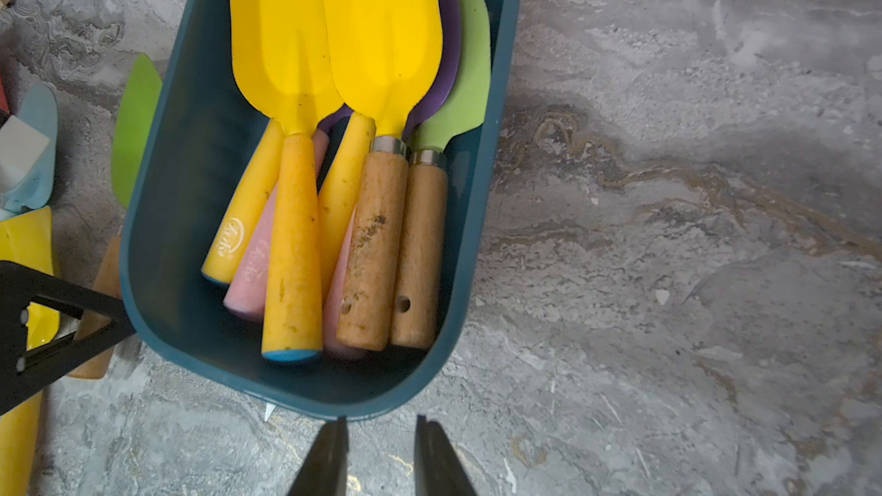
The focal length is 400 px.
1. If someone named the wrong side of the cork-brown handle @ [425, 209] for the shovel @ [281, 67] from the camera's view, which side would the error say: right or left?
right
2. As the camera sees it, on which side, left or right, is the shovel free to be touched without a sideways swipe also catching the pale blue trowel?
right
3. Viewing this photo upside down, on which side of the pale blue trowel does the cork-brown handle appear: left or right?
left
4. Is the sign of range_to(the cork-brown handle) minus range_to(the pale blue trowel) negative or positive?
negative
